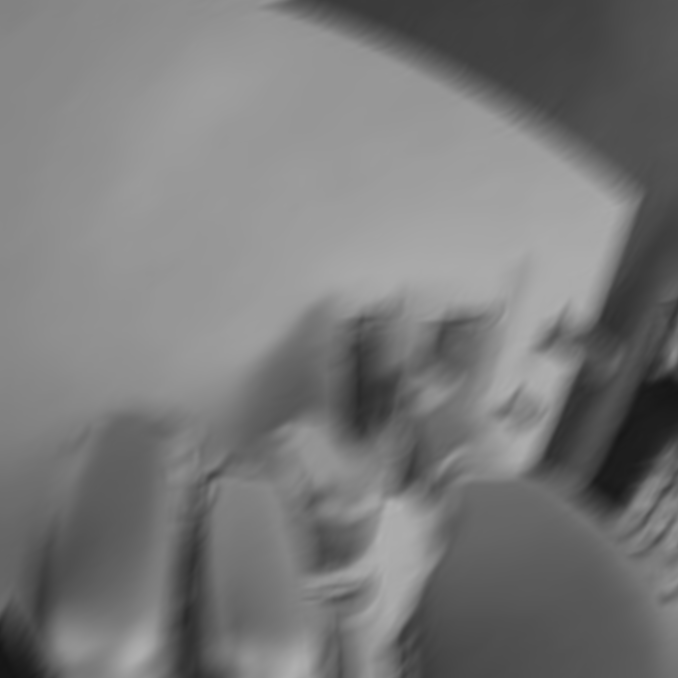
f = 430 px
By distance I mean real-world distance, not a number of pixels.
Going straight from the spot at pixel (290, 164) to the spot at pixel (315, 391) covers 6.3 cm.
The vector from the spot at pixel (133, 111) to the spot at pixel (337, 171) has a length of 5.9 cm.
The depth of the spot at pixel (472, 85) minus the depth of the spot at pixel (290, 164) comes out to 3.1 cm.
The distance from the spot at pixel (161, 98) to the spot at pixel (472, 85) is 10.8 cm.
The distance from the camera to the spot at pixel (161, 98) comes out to 9.0 cm.
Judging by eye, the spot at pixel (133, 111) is 8.7 cm from the camera.
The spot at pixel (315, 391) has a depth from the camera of 14.9 cm.
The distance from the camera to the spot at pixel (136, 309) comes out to 10.2 cm.
